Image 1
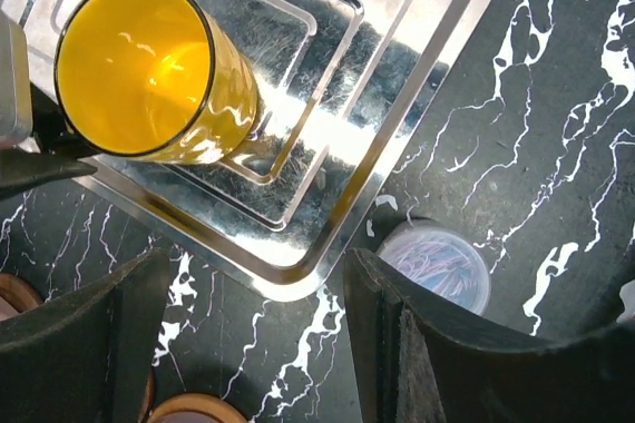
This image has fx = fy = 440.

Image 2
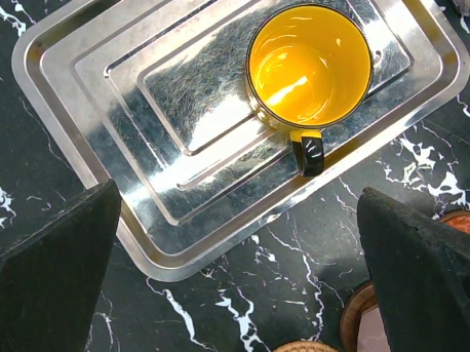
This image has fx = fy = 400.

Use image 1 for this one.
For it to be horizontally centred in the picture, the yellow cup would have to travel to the right.
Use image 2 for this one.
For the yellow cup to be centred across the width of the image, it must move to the left.
